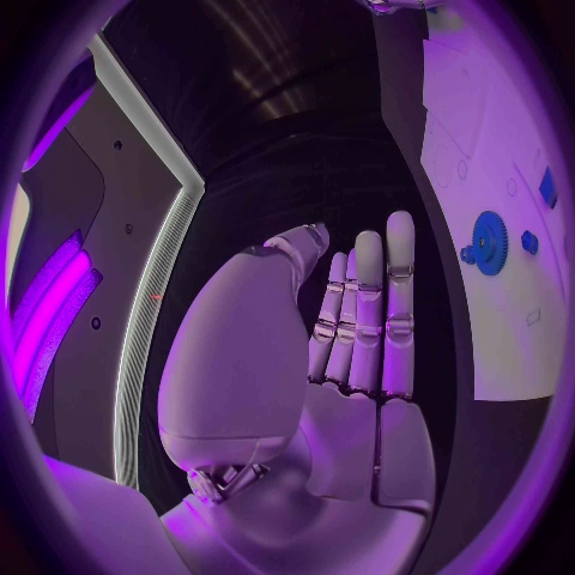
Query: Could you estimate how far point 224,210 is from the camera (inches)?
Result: 46.3 in.
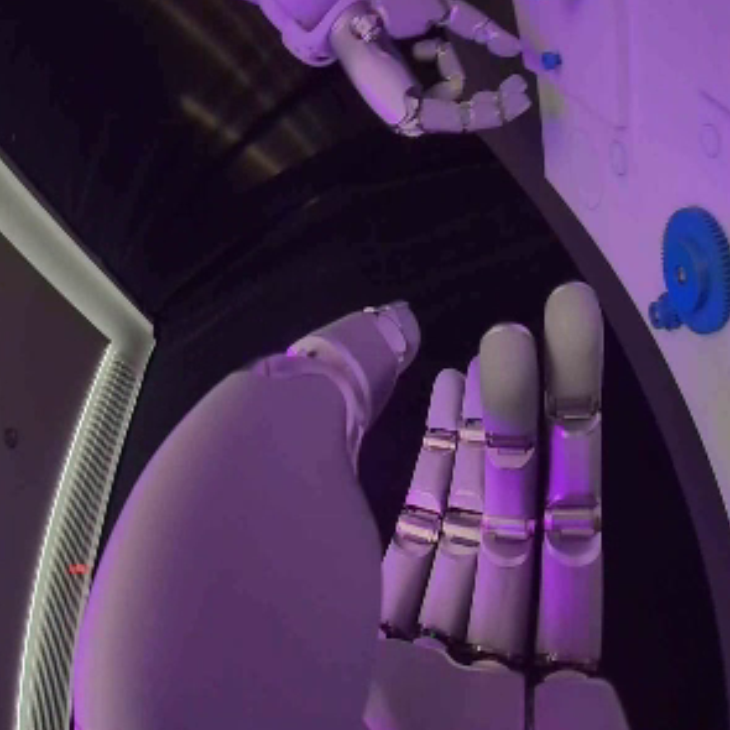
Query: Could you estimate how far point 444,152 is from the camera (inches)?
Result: 42.1 in.
